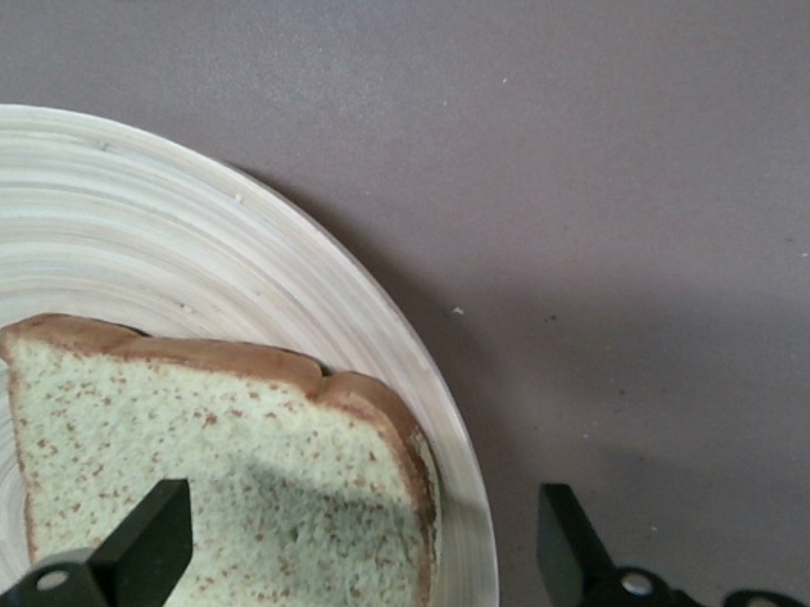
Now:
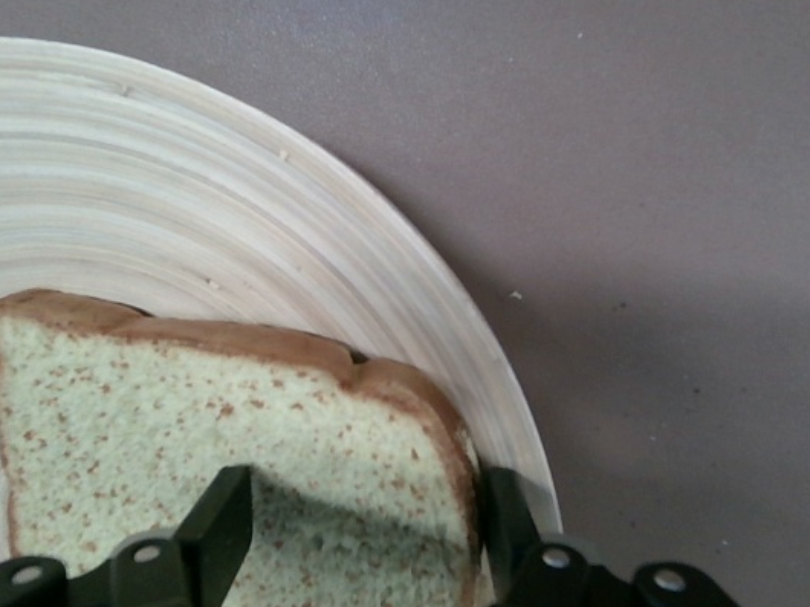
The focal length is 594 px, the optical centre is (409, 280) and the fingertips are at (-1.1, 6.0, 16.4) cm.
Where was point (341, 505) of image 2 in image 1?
[311, 501]
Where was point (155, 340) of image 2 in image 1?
[148, 358]
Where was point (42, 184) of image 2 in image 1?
[35, 225]
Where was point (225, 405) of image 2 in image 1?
[209, 415]
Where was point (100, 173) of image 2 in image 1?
[85, 215]
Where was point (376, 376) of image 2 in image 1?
[338, 388]
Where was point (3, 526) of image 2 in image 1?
[14, 526]
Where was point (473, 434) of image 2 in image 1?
[427, 438]
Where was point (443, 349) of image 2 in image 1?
[382, 361]
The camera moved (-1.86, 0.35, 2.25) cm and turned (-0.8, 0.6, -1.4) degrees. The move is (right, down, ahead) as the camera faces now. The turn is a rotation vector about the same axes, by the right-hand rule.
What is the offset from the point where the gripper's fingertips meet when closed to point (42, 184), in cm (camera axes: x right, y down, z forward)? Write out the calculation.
Same point in image 1: (35, 225)
Lens distortion: small
Corrected for the turn = (35, 225) rotated by (0.8, -0.6, 1.4) degrees = (27, 207)
Shift in y = 207 - 184 = 23 px
Pixels from centre = 207 - 280 = -73 px
Depth = (focal length × move down - pixels from centre × move ahead) / shift = (594 × 0.35 - (-73) × 2.25) / 23 = (207.9 - (-164.25)) / 23 = 372.15 / 23 = 16.2 cm
Right of the camera = (x - centre x) × depth / focal length = (42 - 409) × 16.2 / 594 = -10.0 cm
Down from the camera = (y - centre y) × depth / focal length = (184 - 280) × 16.2 / 594 = -2.6 cm
From the fingertips = (right, down, depth) - fingertips = (-10.0, -2.6, 16.2) - (-1.1, 6.0, 16.4) = (-8.9, -8.6, -0.2) cm
Would closing now pinch that exact spot? no
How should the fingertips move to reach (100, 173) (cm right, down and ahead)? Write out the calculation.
Same point in image 1: (85, 215)
Lens distortion: small
Corrected for the turn = (85, 215) rotated by (0.8, -0.6, 1.4) degrees = (78, 198)
Shift in y = 198 - 173 = 25 px
Pixels from centre = 198 - 280 = -82 px
Depth = (focal length × move down - pixels from centre × move ahead) / shift = (594 × 0.35 - (-82) × 2.25) / 25 = (207.9 - (-184.5)) / 25 = 392.4 / 25 = 15.7 cm
Right of the camera ≈ -8.3 cm
Down from the camera ≈ -2.9 cm
From the fingertips = (right, down, depth) - fingertips = (-8.3, -2.9, 15.7) - (-1.1, 6.0, 16.4) = (-7.2, -8.9, -0.7) cm
Would closing now pinch that exact spot? no
